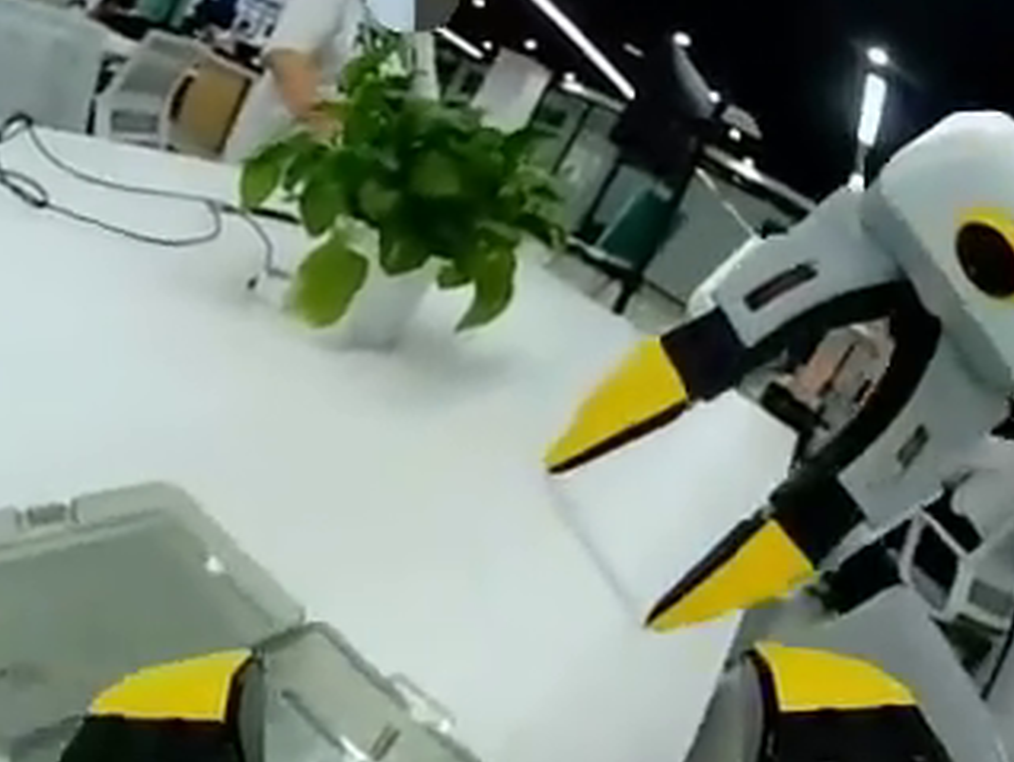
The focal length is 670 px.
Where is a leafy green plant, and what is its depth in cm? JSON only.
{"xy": [412, 183], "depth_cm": 63.8}
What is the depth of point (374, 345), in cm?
74.1
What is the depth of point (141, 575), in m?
0.267
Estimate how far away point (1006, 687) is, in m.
1.640
